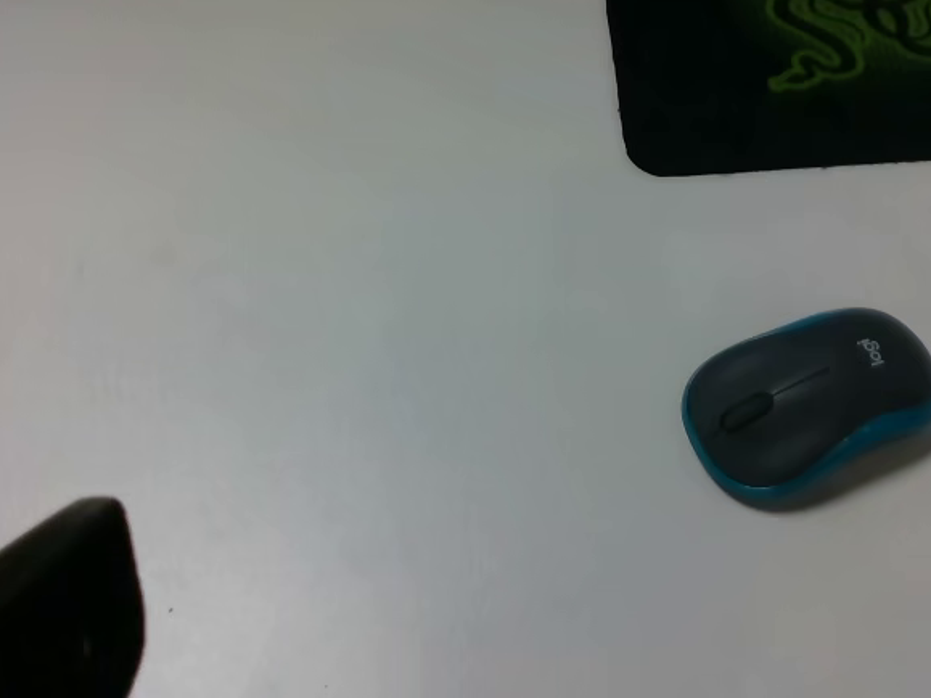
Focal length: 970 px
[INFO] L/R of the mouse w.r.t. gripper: Right
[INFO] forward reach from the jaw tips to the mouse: 206 mm
